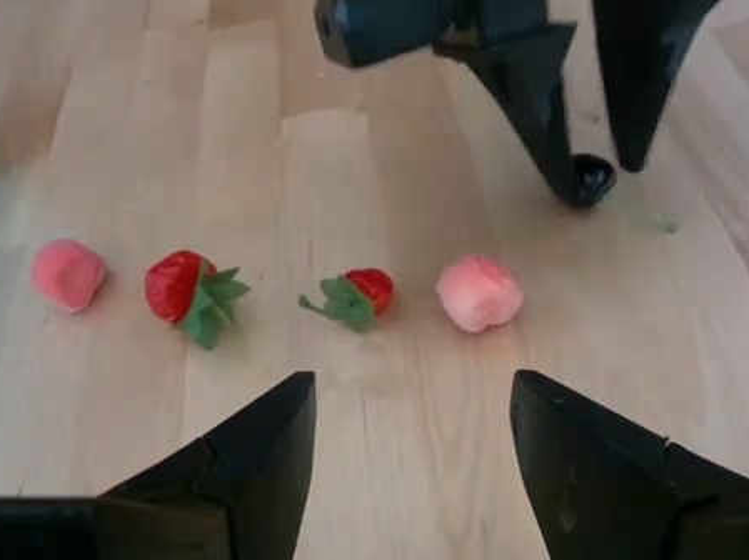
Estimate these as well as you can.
Q: When passing the pink fruit near [72, 275] over to the dark berry, does the object travel rightward in the photo?
A: yes
Q: After a top-bottom mirror of this image, would the pink fruit near [72, 275] sit in the left or right half?
A: left
Q: Turn the image a quarter turn anticlockwise: which of the dark berry or the pink fruit near [72, 275] is then nearer the left-hand edge?
A: the dark berry
Q: Someone sees this photo directly on a screen. Which half, right or left, should they look at to find the dark berry?
A: right
